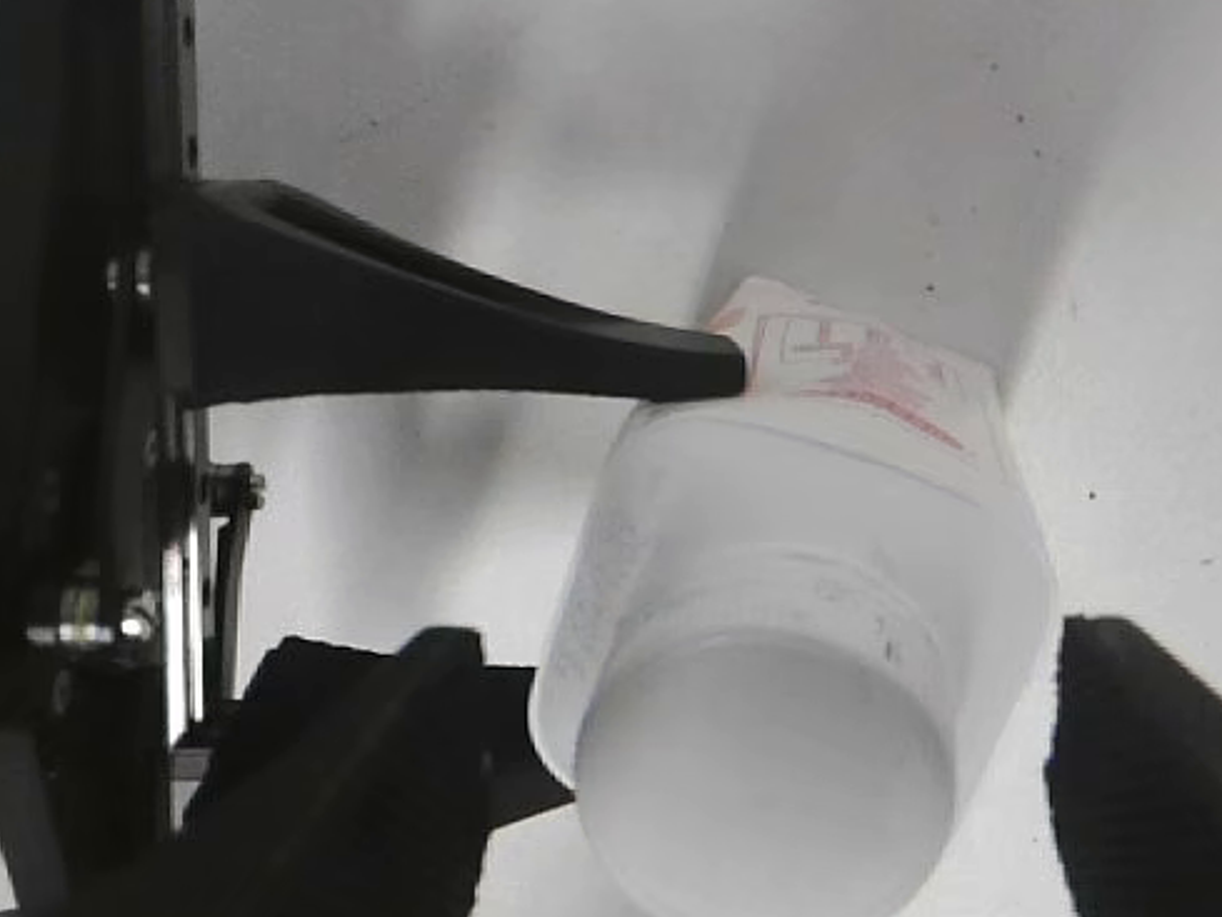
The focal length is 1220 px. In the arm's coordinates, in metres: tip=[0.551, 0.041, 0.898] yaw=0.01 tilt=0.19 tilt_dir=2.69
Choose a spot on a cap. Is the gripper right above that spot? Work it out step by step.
Cap: at (763, 785)
Spot straight below the gripper: (774, 714)
Error right in the image ≈ 0.000 m
Error up in the image ≈ -0.005 m
Image right, in the arm's axes = (cos(yaw), sin(yaw)) = (cos(0.01), sin(0.01)) = (1.000, 0.010)
Image up, in the arm's axes = (-sin(yaw), cos(yaw)) = (-0.010, 1.000)
Move = error right · image right + error up · image up = 0.000 · (1.000, 0.010) + (-0.005) · (-0.010, 1.000) = (0.000, -0.005) m
Target = tip + move = (0.551, 0.041) + (0.000, -0.005) = (0.551, 0.036) m
Distance to move = √(0.000² + (-0.005)²) = 0.005 m
Lined up (within 0.02 m)? 0.005 < 0.02, so yes
